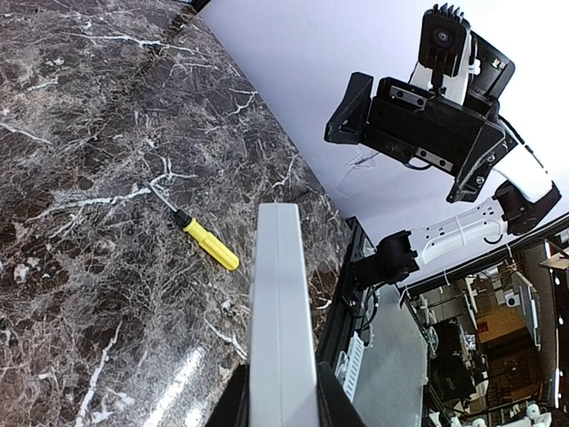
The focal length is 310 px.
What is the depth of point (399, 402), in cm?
57.3
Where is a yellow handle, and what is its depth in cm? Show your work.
Location: (206, 239)
Edges: (189, 224), (237, 268)
Size in the image = sqrt((237 - 189)^2 + (268 - 224)^2) = 65 px
Real size: about 7.9 cm
Distance from the camera = focal length * real size / size in the image = 310 * 7.9 / 65 = 37.7 cm
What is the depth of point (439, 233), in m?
0.514
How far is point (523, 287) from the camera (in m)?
0.678
